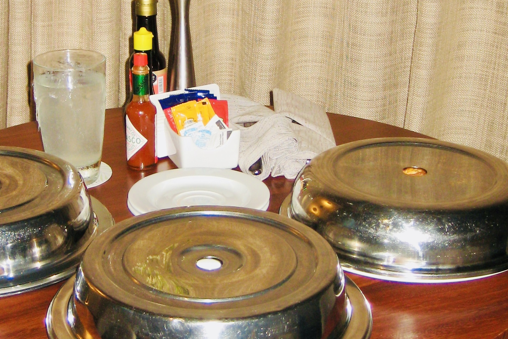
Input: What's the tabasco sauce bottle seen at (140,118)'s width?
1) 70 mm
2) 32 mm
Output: 2)
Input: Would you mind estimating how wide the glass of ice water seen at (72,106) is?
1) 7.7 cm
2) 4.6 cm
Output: 1)
